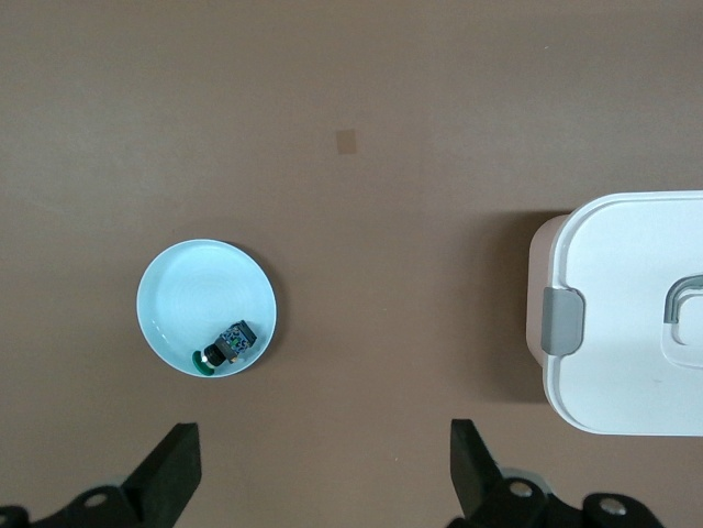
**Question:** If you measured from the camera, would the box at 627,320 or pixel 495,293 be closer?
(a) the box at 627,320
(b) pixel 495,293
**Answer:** a

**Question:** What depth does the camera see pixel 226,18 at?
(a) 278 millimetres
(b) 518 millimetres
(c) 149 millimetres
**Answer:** b

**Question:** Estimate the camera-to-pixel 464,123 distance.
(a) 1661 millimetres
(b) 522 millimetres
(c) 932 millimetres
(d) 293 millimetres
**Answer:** b

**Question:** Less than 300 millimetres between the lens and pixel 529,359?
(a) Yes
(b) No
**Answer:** b

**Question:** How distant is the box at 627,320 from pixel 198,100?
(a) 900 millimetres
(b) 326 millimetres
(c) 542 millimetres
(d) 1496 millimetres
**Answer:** c

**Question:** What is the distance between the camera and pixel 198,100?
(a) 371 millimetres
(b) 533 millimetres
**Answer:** b

